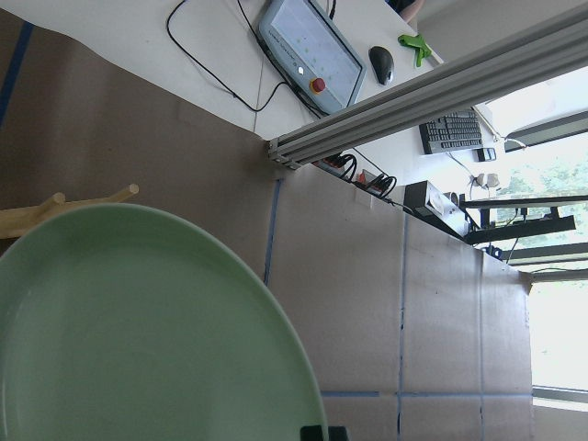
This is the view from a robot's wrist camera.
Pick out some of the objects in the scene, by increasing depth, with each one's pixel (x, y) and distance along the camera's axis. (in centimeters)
wooden rack: [14, 222], 41.4 cm
aluminum profile beam: [559, 45], 41.6 cm
black computer mouse: [380, 59], 117.2 cm
green clamp: [417, 42], 136.4 cm
black keyboard: [452, 131], 144.7 cm

